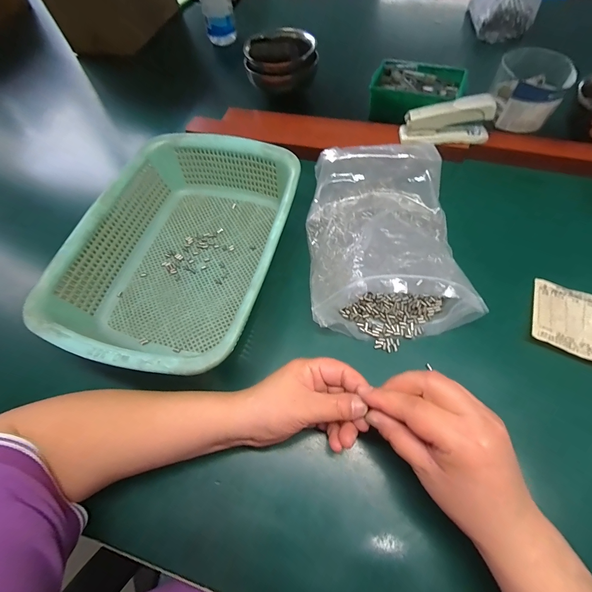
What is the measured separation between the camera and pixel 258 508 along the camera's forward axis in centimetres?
26.1

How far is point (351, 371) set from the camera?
0.856 ft

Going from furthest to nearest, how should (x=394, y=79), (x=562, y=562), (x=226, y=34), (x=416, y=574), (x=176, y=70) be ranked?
(x=176, y=70) > (x=226, y=34) > (x=394, y=79) > (x=416, y=574) > (x=562, y=562)

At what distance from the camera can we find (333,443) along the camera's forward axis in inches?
9.59

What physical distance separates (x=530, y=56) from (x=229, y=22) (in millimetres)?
584

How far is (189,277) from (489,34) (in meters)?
0.78

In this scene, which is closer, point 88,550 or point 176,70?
point 88,550

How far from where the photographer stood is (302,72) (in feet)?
1.74

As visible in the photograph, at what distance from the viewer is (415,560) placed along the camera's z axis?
9.38 inches

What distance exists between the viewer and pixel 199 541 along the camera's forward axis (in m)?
0.25

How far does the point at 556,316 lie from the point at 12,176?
4.410ft

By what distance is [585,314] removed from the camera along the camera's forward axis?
322 mm

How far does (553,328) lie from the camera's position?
1.025ft

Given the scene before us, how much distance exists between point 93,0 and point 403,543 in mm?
972

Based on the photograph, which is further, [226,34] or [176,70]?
[176,70]

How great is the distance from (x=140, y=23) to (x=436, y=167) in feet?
2.45

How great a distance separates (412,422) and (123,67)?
0.95 metres

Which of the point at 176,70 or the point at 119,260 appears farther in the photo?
the point at 176,70

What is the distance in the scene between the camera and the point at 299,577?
236 millimetres

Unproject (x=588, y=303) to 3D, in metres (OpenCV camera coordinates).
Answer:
(0.322, 0.008, 0.328)

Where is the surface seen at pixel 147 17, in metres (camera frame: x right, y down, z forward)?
(-0.334, -0.627, 0.673)

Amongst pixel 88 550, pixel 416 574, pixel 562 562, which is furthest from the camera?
pixel 88 550

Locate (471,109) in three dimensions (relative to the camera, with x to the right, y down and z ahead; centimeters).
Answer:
(24.1, -25.6, 41.0)
